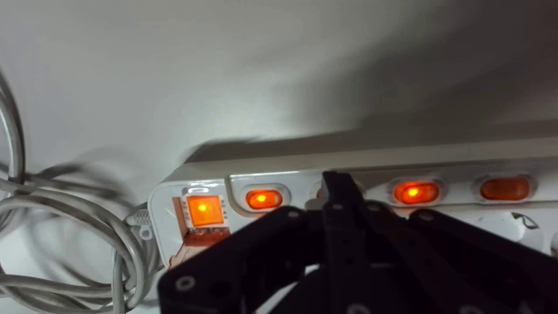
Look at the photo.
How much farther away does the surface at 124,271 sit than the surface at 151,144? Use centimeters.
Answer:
4.1 cm.
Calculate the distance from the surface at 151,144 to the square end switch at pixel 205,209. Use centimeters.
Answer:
6.9 cm.
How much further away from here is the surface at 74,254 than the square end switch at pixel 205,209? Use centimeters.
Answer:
7.7 cm.
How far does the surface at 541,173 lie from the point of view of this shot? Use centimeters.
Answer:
16.0 cm.
